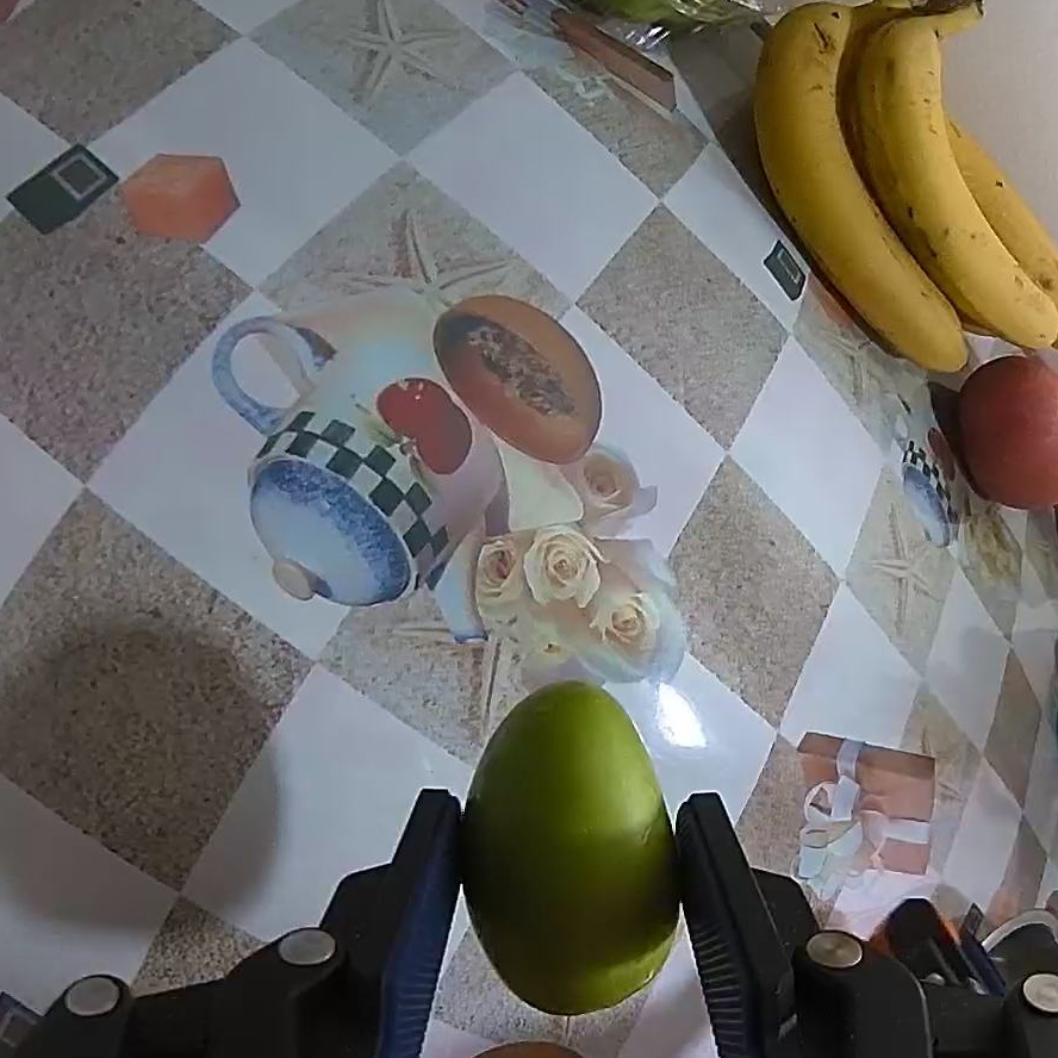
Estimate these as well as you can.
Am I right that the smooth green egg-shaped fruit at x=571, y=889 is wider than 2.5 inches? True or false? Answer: false
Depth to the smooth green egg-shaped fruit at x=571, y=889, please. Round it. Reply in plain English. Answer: The smooth green egg-shaped fruit at x=571, y=889 lies at roughly 4 inches from the camera.
